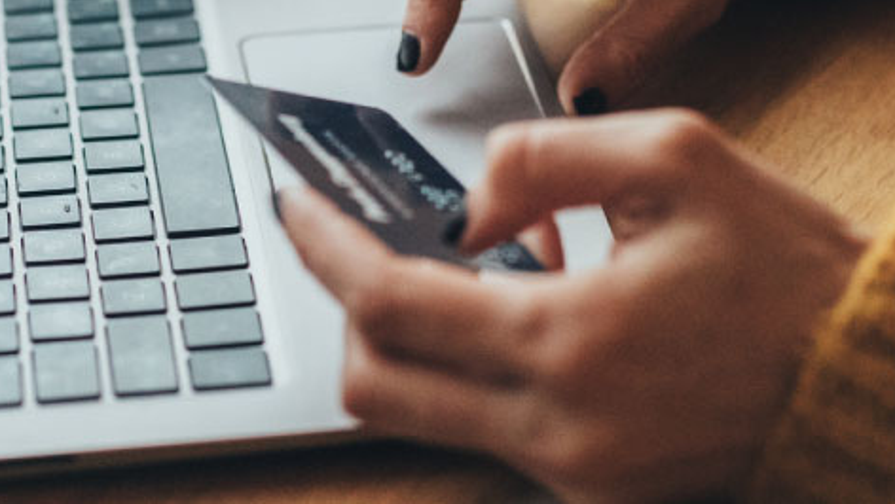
**how long the laptop key located at (188, 154) in real life
(Unit: meters) Reply in plain English.**
I'd guess 0.09 m.

**Estimate the distance that separates the laptop key located at (188, 154) and the laptop keyboard located at (23, 180). (Unit: meters) Reply in plain English.**
I get 0.09 m.

**What's the depth to the laptop key located at (188, 154) in meters? Reply in plain English.**
Somewhere near 1.23 m.

